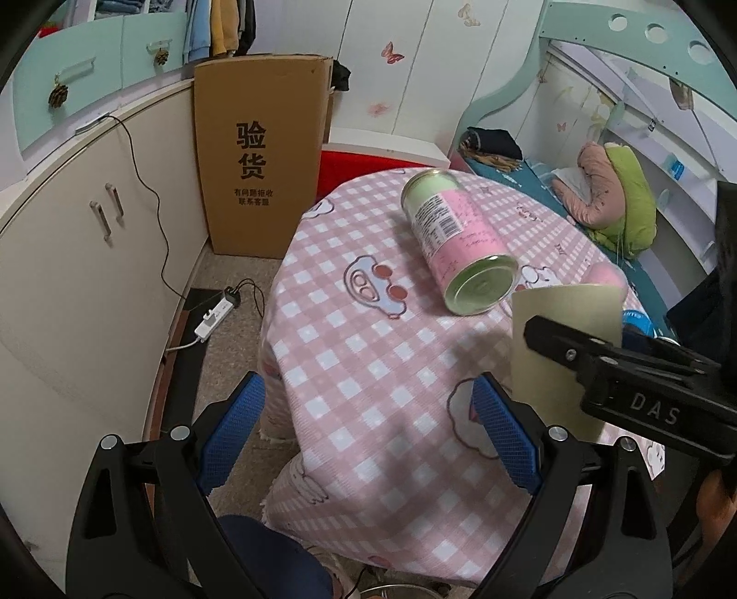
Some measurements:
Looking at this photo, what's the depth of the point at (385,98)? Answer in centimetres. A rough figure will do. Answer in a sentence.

The camera sees the point at (385,98) at a depth of 129 centimetres.

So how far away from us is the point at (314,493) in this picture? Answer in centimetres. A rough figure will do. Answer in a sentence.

The z-distance from the camera to the point at (314,493) is 15 centimetres.

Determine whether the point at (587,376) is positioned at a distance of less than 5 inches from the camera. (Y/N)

Y.

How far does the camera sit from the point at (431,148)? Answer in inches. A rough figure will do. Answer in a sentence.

The z-distance from the camera to the point at (431,148) is 56 inches.

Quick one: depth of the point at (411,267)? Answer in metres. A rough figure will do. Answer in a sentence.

From the viewpoint of this photo, the point at (411,267) is 0.26 metres away.

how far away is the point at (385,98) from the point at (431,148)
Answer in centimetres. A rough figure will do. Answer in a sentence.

A straight line from the point at (431,148) to the point at (385,98) would be 39 centimetres long.

